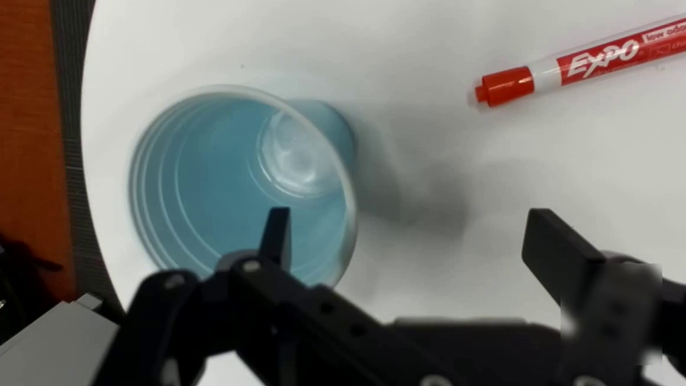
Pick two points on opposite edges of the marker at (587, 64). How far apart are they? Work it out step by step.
Actual size ≈ 1.5 cm
Edges: (583, 49), (591, 77)
Size in pixels = √((591 − 583)² + (77 − 49)²) = 29 px
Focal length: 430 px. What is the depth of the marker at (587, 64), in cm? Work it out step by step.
Distance from the camera = focal length × actual size ÷ size in pixels = 430 × 1.5 ÷ 29 = 22.2 cm
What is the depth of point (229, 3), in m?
0.257
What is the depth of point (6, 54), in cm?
104.1
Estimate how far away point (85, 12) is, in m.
0.984
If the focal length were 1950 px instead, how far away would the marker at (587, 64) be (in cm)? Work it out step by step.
Distance from the camera = focal length × actual size ÷ size in pixels = 1950 × 1.5 ÷ 29 = 100.9 cm
